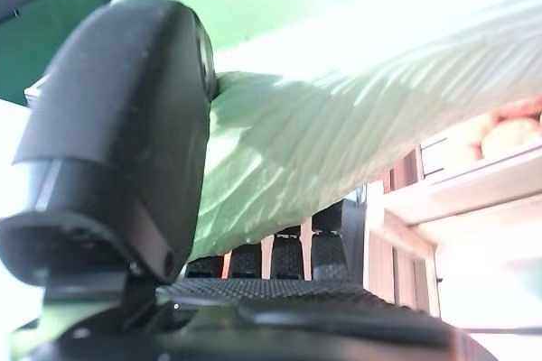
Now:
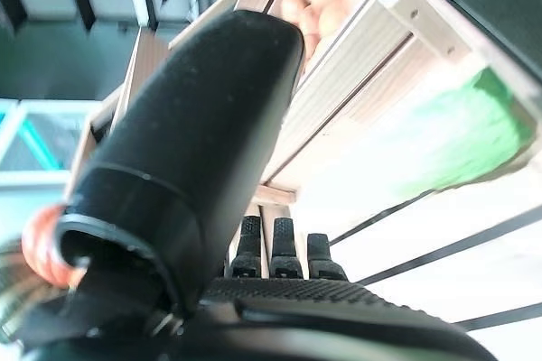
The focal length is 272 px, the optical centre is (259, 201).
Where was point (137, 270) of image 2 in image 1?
on the gripper
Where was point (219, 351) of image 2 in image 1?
on the gripper
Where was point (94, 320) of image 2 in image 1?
on the gripper
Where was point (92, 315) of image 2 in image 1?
on the gripper
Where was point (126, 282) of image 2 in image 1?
on the gripper
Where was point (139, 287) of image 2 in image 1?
on the gripper
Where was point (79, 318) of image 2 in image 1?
on the gripper
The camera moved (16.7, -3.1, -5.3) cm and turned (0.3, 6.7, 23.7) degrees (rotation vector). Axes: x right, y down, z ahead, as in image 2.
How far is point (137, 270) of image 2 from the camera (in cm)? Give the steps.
Match in image 1: it moves with the camera, so can't triangulate
Estimated depth: about 5.2 cm
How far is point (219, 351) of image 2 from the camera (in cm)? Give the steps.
Match in image 1: it moves with the camera, so can't triangulate
Estimated depth: about 4.6 cm
